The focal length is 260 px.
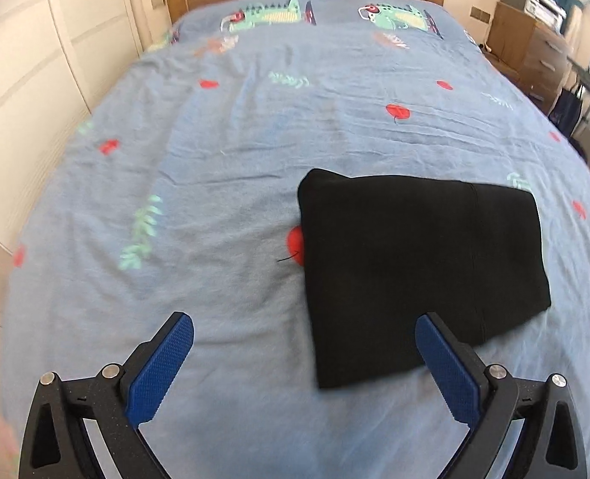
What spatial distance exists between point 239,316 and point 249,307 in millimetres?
12

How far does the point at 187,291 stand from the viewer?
0.230 metres

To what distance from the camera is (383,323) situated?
0.190 metres

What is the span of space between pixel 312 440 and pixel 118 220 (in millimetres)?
322

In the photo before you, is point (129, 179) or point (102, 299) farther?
point (129, 179)

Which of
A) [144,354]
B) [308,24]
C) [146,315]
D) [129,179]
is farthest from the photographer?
[308,24]

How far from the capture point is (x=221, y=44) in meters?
0.621

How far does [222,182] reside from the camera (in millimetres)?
297

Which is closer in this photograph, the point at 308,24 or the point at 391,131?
the point at 391,131

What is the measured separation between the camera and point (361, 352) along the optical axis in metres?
0.180

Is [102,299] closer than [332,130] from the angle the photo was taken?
Yes

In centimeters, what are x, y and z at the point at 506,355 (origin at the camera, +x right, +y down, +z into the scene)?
(20.5, 11.4, 17.6)

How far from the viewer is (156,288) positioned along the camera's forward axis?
0.232m

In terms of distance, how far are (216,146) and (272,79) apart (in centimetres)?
21.9

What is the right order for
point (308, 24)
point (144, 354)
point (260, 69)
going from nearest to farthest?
point (144, 354)
point (260, 69)
point (308, 24)

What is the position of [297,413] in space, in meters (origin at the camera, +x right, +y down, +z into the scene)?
(0.001, 0.136, 0.174)

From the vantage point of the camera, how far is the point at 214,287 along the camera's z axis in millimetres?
232

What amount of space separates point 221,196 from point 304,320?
0.163 meters

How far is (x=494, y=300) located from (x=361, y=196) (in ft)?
0.544

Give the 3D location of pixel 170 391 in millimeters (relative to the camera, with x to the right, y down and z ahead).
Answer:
(-108, 131, 182)

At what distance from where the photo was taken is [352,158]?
311 mm

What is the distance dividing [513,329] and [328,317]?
7.74 inches

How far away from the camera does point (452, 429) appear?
151 mm
